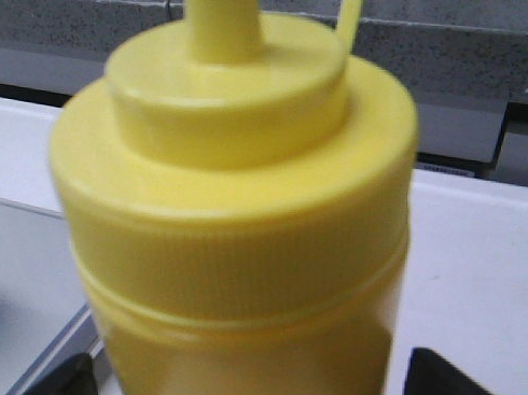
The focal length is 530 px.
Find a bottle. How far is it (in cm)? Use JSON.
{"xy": [233, 166], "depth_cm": 7.2}
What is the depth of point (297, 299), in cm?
7.6
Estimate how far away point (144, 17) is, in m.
0.37
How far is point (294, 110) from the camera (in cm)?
7.2
